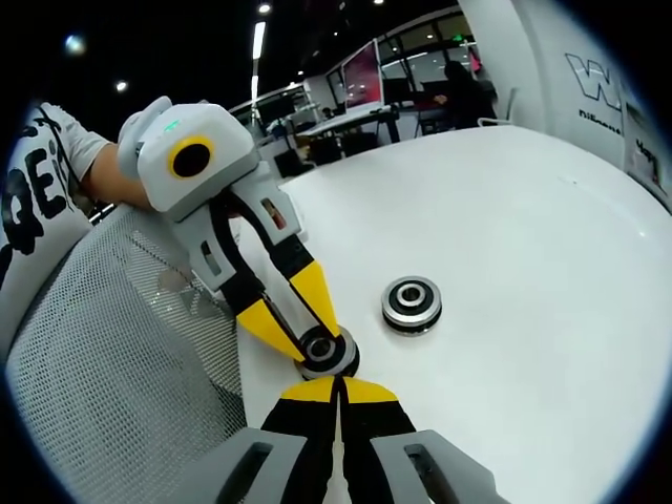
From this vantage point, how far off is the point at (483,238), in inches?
7.5
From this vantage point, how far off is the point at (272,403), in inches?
5.1
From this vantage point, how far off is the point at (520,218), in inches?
7.6
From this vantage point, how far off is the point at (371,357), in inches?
5.5
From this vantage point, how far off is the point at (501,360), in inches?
4.1
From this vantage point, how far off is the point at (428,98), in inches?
64.1
